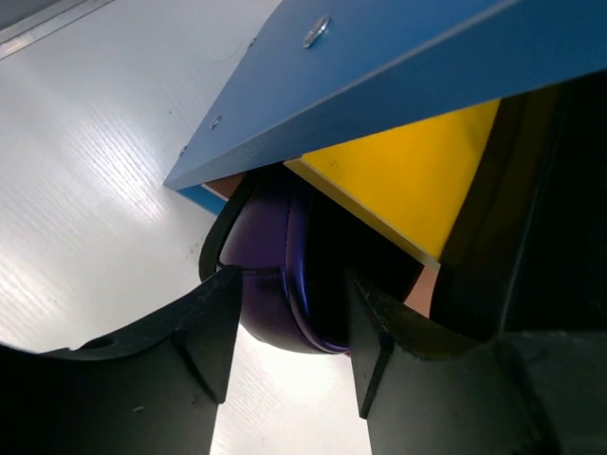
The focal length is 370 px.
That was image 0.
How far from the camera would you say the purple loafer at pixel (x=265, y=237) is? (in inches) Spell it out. six inches
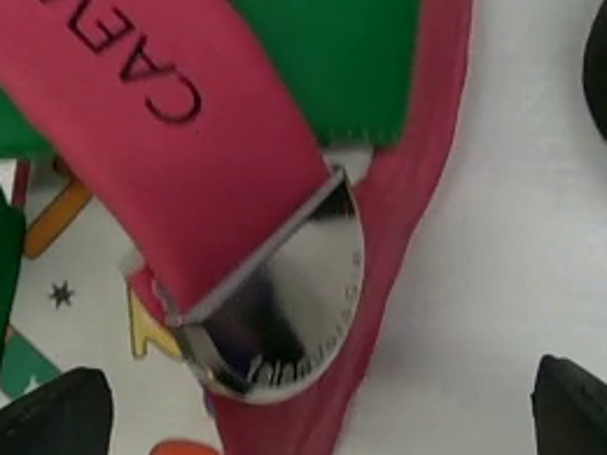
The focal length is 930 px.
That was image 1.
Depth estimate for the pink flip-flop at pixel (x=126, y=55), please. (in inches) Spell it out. six inches
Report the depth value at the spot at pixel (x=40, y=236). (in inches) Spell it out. nine inches
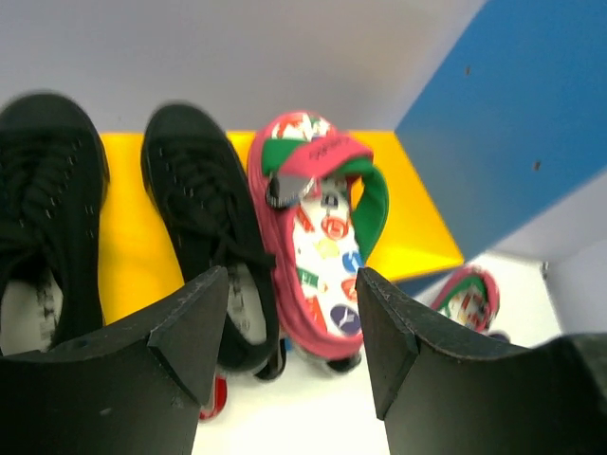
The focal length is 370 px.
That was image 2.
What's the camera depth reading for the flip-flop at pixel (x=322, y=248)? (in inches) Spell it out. thirteen inches
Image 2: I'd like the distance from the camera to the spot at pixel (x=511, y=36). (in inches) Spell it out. thirteen inches
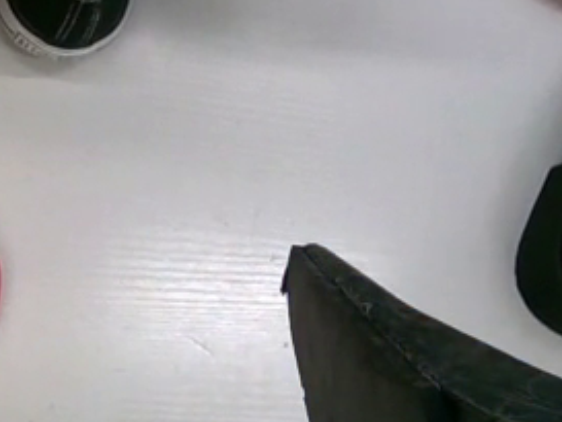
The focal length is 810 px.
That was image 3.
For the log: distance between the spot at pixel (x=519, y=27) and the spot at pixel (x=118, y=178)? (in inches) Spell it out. ten inches
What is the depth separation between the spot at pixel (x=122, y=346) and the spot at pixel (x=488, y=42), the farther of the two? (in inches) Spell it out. four inches
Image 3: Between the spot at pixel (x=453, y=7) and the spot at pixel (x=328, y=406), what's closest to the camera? the spot at pixel (x=328, y=406)
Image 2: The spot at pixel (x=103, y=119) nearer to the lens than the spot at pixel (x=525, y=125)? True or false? false
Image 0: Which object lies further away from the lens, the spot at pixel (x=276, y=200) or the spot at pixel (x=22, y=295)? the spot at pixel (x=22, y=295)
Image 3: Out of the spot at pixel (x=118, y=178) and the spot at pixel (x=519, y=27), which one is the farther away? the spot at pixel (x=519, y=27)
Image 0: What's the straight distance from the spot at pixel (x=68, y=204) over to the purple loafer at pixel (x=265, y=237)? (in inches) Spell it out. nine inches
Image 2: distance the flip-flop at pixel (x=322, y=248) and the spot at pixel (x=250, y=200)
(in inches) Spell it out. three inches
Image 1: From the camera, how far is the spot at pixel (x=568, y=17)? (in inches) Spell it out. nine inches
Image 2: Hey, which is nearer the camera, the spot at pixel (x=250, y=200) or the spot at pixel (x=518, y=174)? the spot at pixel (x=250, y=200)
